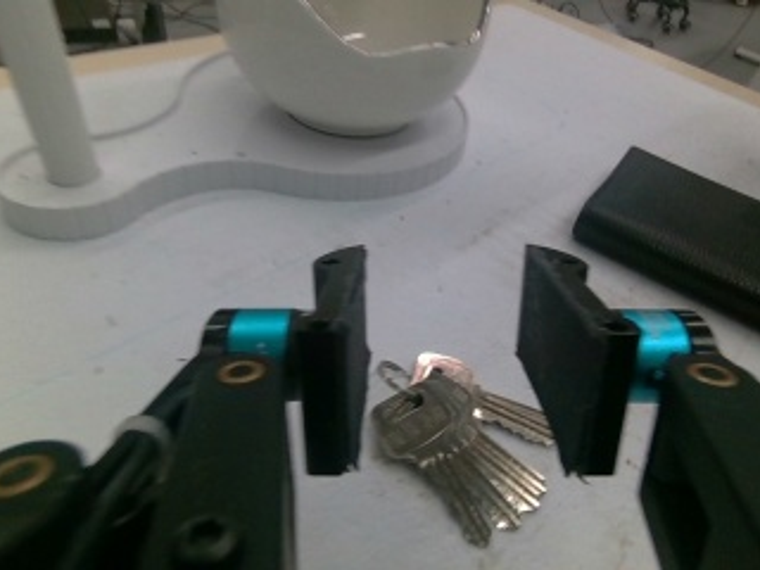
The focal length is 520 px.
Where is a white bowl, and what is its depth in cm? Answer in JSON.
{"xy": [355, 62], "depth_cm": 22.3}
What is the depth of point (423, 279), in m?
0.227
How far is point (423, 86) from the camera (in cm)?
24.3
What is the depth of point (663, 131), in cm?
38.2
